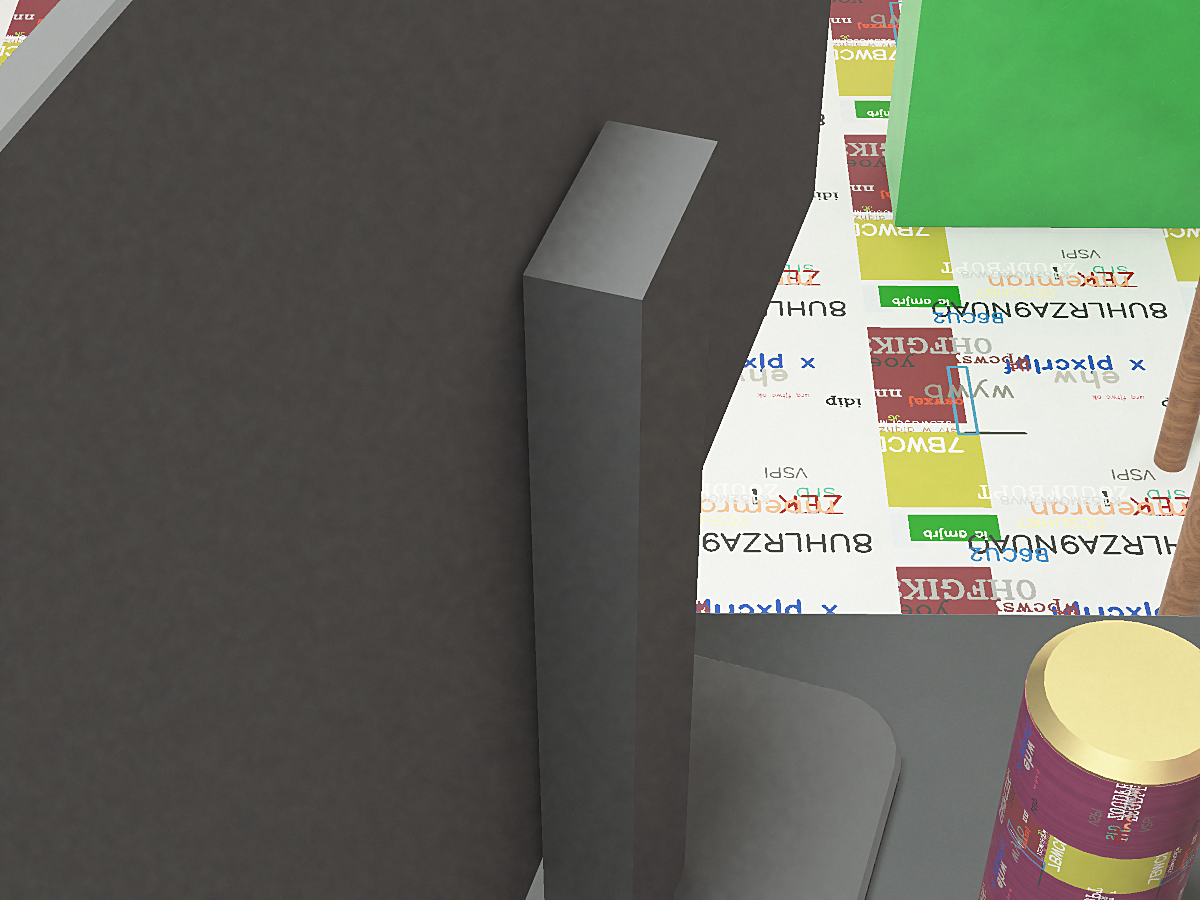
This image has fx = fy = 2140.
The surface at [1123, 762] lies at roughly 21 in from the camera.
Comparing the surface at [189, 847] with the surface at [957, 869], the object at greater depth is the surface at [957, 869].
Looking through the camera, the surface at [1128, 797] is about 21 in away.
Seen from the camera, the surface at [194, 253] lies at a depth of 11 in.
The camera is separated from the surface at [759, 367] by 76 in.
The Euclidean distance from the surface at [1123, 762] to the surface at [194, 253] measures 13 in.
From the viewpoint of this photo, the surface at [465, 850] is 19 in away.
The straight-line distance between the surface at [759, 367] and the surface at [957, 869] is 50 in.
